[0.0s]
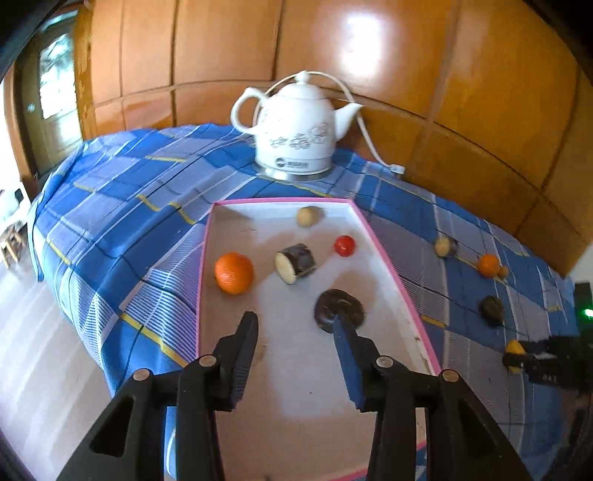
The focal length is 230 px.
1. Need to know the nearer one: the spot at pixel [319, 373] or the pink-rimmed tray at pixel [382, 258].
the spot at pixel [319, 373]
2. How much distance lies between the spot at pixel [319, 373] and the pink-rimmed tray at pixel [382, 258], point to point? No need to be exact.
5 inches
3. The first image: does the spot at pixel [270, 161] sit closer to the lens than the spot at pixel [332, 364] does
nope
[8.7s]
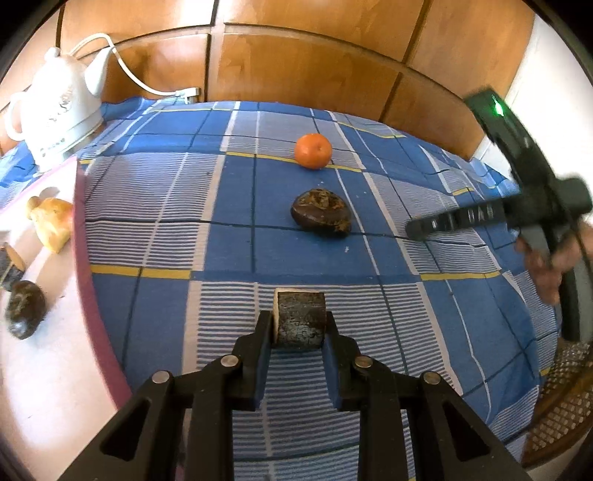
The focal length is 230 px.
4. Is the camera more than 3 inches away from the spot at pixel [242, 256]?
yep
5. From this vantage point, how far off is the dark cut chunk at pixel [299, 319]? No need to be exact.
4 inches
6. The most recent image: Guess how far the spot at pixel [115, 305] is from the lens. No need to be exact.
4 inches
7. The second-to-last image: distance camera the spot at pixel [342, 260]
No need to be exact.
10 inches
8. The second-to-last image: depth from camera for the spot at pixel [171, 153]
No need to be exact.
18 inches
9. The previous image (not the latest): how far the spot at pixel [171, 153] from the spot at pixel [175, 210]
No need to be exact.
12 inches
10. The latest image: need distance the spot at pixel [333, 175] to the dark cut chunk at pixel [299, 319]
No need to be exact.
8 inches
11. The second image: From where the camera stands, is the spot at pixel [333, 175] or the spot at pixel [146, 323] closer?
the spot at pixel [146, 323]
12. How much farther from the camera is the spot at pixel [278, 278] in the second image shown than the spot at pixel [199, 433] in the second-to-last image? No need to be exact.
4 inches
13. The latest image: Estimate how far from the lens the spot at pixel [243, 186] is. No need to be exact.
8 inches
